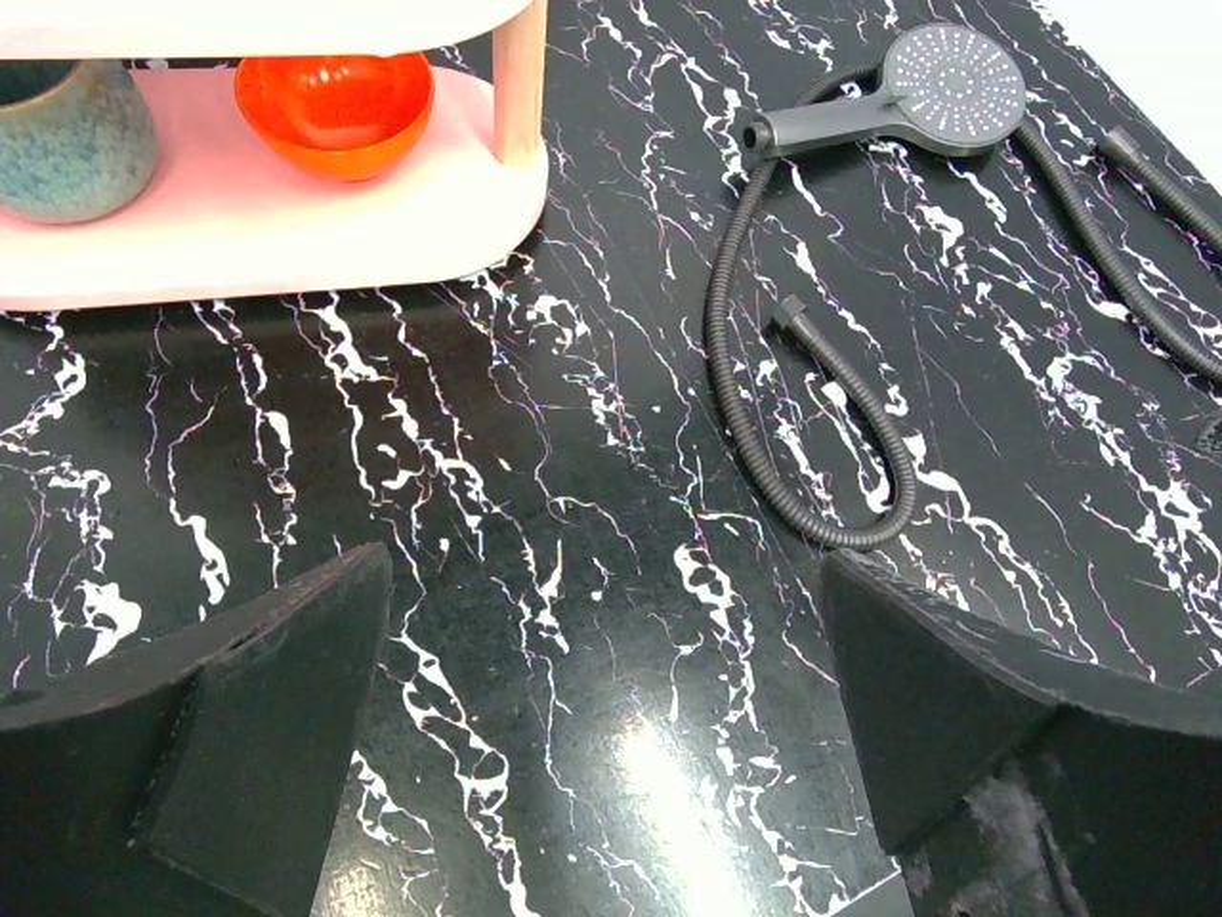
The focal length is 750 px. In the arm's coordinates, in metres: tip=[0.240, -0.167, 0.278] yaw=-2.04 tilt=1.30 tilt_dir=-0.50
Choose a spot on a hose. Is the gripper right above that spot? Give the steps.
Hose: at (791, 507)
Where the gripper would land: (544, 714)
Gap right in the image ≈ 0.142 m
Gap up in the image ≈ 0.120 m
Image right, in the arm's axes = (cos(yaw), sin(yaw)) = (cos(-2.04), sin(-2.04)) = (-0.452, -0.892)
Image up, in the arm's axes = (-sin(yaw), cos(yaw)) = (0.892, -0.452)
Move = gap right * image right + gap up * image up = 0.142 * (-0.452, -0.892) + 0.120 * (0.892, -0.452) = (0.043, -0.181) m
New position = tip + move = (0.240, -0.167) + (0.043, -0.181) = (0.283, -0.348) m
Length of the move = sqrt(0.043^2 + (-0.181)^2) = 0.186 m
Lined up (within 0.02 m)? 0.186 >= 0.02, so no
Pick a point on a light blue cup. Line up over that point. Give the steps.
Light blue cup: at (79, 134)
Where the gripper would land: (544, 714)
Gap right in the image ≈ -0.262 m
Gap up in the image ≈ 0.273 m
Image right, in the arm's axes = (cos(yaw), sin(yaw)) = (cos(-2.04), sin(-2.04)) = (-0.452, -0.892)
Image up, in the arm's axes = (-sin(yaw), cos(yaw)) = (0.892, -0.452)
Move = gap right * image right + gap up * image up = -0.262 * (-0.452, -0.892) + 0.273 * (0.892, -0.452) = (0.362, 0.110) m
New position = tip + move = (0.240, -0.167) + (0.362, 0.110) = (0.602, -0.057) m
Length of the move = sqrt(0.362^2 + 0.110^2) = 0.378 m
Lined up before moving (within 0.02 m)? 0.378 >= 0.02, so no
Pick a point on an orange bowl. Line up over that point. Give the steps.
Orange bowl: at (346, 115)
Where the gripper would land: (544, 714)
Gap right in the image ≈ -0.143 m
Gap up in the image ≈ 0.346 m
Image right, in the arm's axes = (cos(yaw), sin(yaw)) = (cos(-2.04), sin(-2.04)) = (-0.452, -0.892)
Image up, in the arm's axes = (-sin(yaw), cos(yaw)) = (0.892, -0.452)
Move = gap right * image right + gap up * image up = -0.143 * (-0.452, -0.892) + 0.346 * (0.892, -0.452) = (0.373, -0.029) m
New position = tip + move = (0.240, -0.167) + (0.373, -0.029) = (0.613, -0.196) m
Length of the move = sqrt(0.373^2 + (-0.029)^2) = 0.374 m
Lined up before moving (within 0.02 m)? 0.374 >= 0.02, so no
